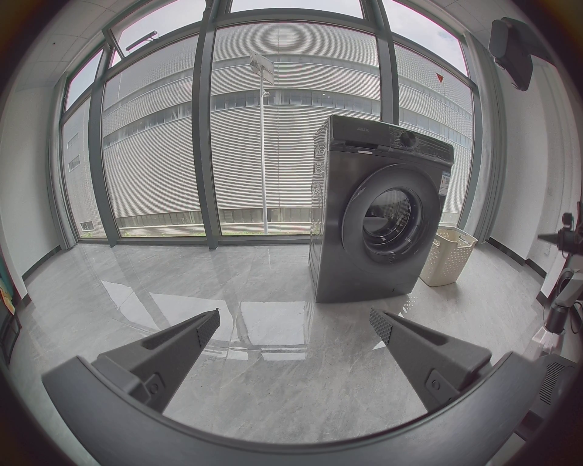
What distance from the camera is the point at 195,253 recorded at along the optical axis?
4.063ft

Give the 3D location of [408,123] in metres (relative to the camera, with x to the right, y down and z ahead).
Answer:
(1.042, -0.974, 1.022)

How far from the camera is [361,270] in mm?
678

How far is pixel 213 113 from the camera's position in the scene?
997 millimetres

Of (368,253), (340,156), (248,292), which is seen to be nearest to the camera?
(340,156)

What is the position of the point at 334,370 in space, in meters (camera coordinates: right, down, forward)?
(0.162, 0.523, 0.467)

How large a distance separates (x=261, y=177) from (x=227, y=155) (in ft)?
1.11

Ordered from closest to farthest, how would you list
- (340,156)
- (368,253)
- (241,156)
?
(340,156) → (368,253) → (241,156)

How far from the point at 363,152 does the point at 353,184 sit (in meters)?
0.12

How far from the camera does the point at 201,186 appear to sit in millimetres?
1084

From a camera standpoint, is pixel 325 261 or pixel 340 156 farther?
pixel 325 261

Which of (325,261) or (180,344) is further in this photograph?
(325,261)

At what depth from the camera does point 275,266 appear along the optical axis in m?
1.11

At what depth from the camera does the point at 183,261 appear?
1.11m

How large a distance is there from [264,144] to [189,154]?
651 millimetres

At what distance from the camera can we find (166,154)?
1.08m

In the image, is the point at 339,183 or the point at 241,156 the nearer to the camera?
the point at 339,183

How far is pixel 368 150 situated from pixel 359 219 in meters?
0.26

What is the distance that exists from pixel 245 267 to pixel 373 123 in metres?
1.09

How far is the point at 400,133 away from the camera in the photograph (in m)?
0.44

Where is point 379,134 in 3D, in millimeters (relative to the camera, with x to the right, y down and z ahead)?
(299, -335, 441)

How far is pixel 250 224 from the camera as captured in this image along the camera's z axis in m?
1.43

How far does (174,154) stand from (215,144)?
1.308 ft
